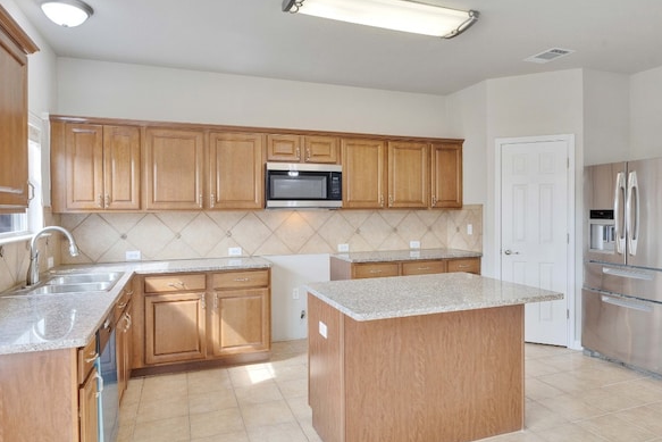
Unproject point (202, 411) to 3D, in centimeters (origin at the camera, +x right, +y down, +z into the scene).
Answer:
(-87, 130, 290)

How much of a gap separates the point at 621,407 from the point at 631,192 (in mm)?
1685

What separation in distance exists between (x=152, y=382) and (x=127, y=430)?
748 millimetres

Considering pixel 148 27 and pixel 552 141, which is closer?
pixel 148 27

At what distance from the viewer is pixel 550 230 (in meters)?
4.16

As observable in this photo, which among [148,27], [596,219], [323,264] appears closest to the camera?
[148,27]

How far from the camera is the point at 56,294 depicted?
243cm

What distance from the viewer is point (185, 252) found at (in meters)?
4.07

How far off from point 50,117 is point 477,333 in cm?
358

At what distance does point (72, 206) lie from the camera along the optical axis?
3497 millimetres

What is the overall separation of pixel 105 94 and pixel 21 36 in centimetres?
203

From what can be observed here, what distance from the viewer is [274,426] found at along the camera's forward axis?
8.81 feet

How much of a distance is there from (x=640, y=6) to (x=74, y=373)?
3.86m

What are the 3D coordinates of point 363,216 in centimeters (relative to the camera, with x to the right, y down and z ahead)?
(37, -5, 472)

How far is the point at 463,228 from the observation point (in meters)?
4.80

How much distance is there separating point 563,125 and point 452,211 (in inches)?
58.3

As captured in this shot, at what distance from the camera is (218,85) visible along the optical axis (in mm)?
4188

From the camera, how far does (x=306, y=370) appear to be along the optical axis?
11.8 feet

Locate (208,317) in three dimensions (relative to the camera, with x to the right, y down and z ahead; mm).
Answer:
(-1037, 816, 3593)

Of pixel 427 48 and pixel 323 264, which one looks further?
pixel 323 264

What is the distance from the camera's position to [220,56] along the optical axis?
12.2 feet

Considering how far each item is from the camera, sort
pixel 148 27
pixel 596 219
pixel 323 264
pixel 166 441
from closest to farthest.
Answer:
pixel 166 441 → pixel 148 27 → pixel 596 219 → pixel 323 264

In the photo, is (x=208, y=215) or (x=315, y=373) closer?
(x=315, y=373)
